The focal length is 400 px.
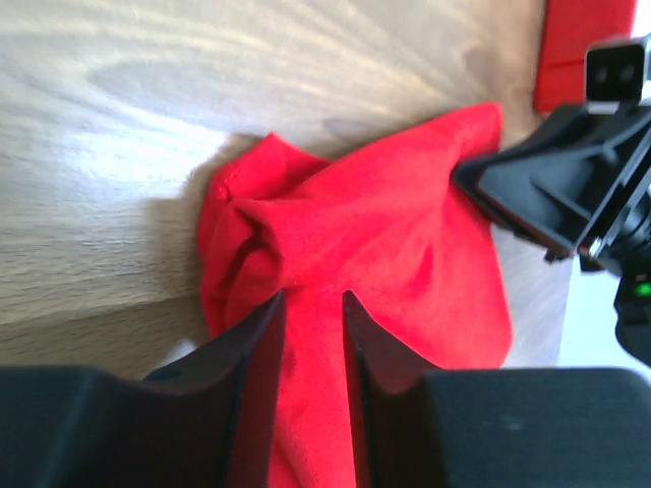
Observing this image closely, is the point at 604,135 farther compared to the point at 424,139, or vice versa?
the point at 604,135

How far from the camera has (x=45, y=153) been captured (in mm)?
101

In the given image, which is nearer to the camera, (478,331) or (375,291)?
(375,291)

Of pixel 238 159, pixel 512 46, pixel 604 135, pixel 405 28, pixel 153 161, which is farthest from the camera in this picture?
pixel 512 46

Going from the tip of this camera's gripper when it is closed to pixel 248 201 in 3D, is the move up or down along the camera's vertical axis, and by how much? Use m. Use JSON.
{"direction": "up", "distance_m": 0.035}

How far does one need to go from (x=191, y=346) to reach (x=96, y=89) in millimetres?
86

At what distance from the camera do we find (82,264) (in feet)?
0.363

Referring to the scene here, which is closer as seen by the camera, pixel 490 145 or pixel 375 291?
pixel 375 291

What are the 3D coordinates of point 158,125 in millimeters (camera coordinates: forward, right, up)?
(122, -52, 38)

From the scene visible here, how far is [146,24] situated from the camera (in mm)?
115

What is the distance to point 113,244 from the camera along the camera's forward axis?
116 mm

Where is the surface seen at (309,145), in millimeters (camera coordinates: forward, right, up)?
(172, -8, 45)

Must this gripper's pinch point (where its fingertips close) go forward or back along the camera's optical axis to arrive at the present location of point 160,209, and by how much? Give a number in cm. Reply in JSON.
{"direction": "back", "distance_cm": 2.4}

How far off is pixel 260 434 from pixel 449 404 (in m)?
0.076

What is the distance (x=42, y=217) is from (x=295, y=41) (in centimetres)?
11.2

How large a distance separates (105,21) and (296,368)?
0.130 m

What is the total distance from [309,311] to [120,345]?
7.0 cm

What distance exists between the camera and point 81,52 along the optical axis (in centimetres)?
10.4

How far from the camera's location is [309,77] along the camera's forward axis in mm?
167

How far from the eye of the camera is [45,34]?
3.84 inches

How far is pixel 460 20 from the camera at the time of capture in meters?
0.262

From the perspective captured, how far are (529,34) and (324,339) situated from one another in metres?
0.366

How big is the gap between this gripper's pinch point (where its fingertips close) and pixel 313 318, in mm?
18

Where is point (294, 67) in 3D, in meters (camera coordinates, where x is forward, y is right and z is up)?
(0.160, -0.014, 0.073)

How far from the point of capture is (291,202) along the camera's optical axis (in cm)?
14.6

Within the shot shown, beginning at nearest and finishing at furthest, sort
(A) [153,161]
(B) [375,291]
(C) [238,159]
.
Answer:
1. (A) [153,161]
2. (C) [238,159]
3. (B) [375,291]

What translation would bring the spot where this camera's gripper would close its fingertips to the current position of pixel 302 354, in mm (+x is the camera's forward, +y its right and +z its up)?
(11, -4, -24)
